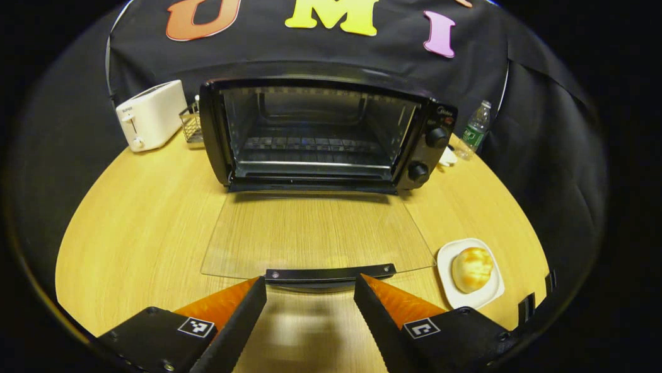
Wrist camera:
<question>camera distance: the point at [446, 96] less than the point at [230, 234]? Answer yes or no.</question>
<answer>no</answer>
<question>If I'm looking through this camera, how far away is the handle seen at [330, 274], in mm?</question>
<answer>173</answer>
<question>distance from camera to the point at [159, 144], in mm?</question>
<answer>324</answer>
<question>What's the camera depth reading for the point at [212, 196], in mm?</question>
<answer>265</answer>
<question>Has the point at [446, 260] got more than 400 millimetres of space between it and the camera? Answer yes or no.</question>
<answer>no</answer>
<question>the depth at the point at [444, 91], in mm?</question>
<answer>631</answer>
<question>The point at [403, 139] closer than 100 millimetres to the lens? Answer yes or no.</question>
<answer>no</answer>
